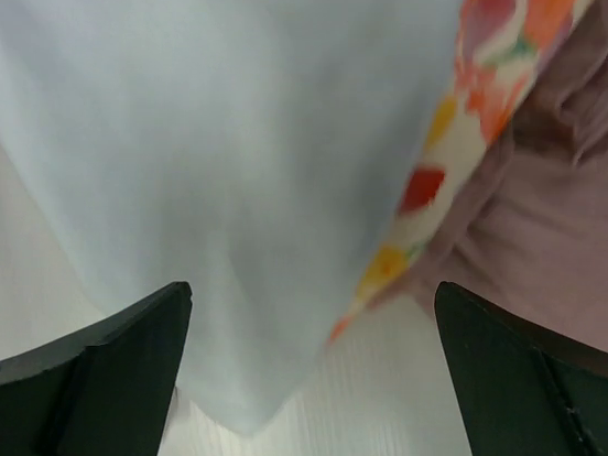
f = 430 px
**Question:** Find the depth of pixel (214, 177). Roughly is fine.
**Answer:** The camera is 174mm from pixel (214, 177).

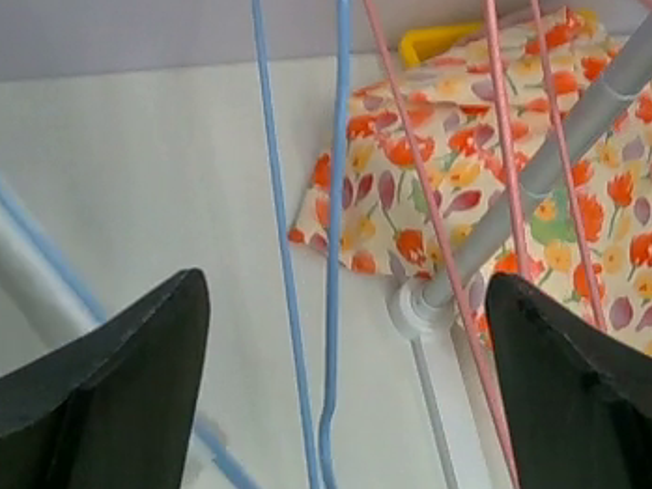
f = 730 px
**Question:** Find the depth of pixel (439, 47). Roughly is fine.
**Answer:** The camera is 741mm from pixel (439, 47).

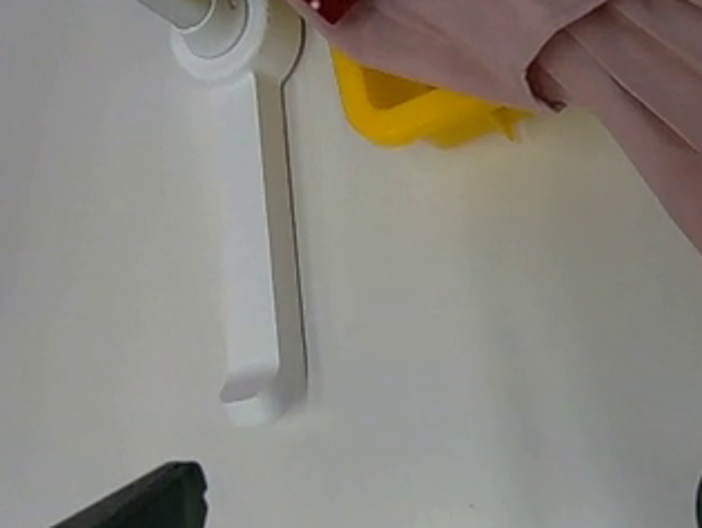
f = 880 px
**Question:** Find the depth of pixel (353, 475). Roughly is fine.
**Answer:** The camera is 376mm from pixel (353, 475).

